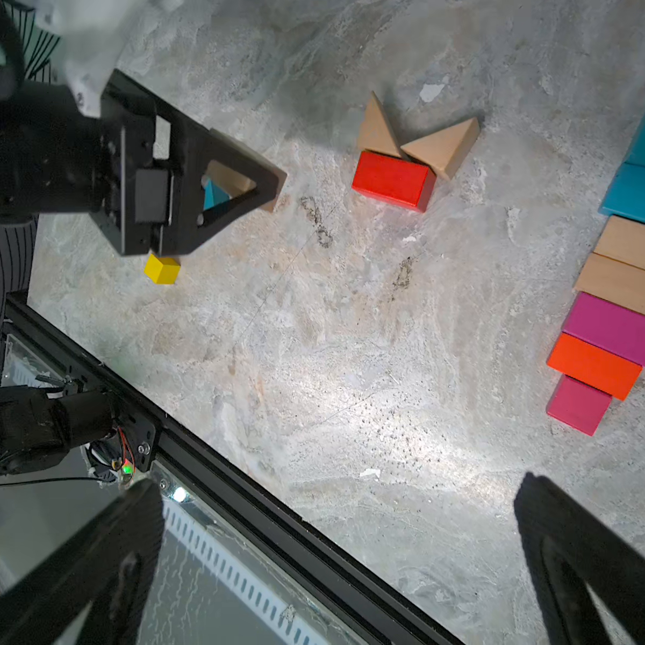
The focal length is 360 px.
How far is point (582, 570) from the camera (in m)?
0.073
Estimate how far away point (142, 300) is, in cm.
45.5
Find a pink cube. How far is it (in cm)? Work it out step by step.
Location: (577, 406)
Edges: (568, 424), (588, 385)
Span in the image = sqrt((588 - 568)**2 + (424 - 385)**2) = 44 px
Physical span ~ 2.9 cm
Depth = focal length * physical span / span in the image = 360 * 2.9 / 44 = 23.7 cm
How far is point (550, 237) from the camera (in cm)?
26.9
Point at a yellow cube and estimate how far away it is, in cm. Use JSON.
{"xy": [161, 270], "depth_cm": 40.7}
